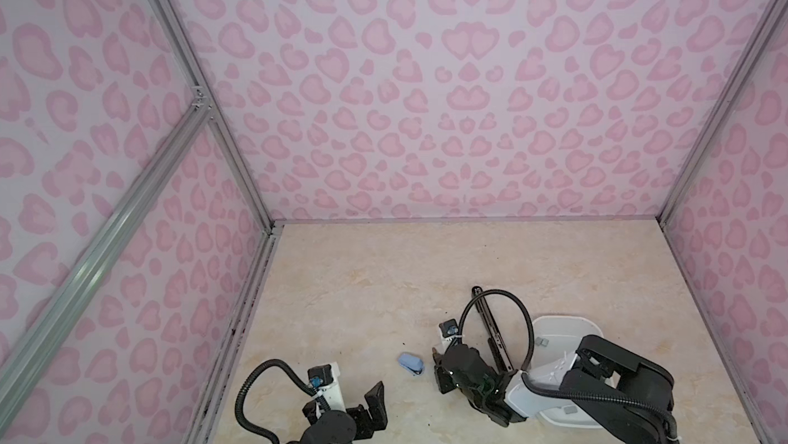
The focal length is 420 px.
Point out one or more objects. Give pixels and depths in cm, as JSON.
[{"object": "blue mini stapler", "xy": [414, 365], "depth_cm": 91.5}]
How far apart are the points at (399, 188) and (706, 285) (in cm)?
86.7
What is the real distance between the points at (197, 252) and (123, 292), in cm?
22.2
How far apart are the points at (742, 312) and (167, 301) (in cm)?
126.7
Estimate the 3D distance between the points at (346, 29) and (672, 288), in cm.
99.0
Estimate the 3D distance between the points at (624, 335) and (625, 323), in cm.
3.9
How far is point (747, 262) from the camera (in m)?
0.952
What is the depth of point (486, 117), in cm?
102.2
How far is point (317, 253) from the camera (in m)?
1.172
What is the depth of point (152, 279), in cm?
80.4
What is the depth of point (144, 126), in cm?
78.7
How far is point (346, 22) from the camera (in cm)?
86.2
